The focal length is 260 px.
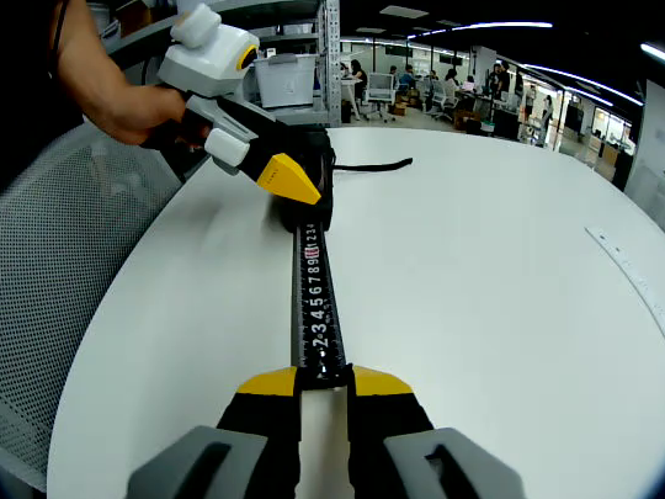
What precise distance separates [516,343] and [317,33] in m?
2.27

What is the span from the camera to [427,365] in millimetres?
130

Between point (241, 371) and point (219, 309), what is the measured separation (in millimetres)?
51

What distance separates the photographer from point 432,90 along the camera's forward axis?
4.21 m

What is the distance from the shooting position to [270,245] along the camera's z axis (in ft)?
0.71

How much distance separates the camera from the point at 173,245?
0.725ft

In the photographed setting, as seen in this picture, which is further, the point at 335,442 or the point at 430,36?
the point at 430,36

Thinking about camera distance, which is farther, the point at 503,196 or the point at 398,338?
the point at 503,196

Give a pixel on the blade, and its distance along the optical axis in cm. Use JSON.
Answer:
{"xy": [313, 292], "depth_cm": 16.2}

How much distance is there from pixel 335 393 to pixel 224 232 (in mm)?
182

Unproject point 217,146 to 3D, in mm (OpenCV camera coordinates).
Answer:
(-87, -78, 172)

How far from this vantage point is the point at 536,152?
0.55m

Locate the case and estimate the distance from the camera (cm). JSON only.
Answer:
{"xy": [323, 207], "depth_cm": 21.4}

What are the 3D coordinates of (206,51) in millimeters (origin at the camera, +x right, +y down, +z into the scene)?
(-99, -157, 144)

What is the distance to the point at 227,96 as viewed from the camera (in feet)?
0.67

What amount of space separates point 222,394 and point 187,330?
0.177ft

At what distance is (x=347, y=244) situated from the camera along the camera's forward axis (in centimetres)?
21.7

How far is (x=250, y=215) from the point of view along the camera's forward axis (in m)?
0.26

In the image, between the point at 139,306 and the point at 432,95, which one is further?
the point at 432,95
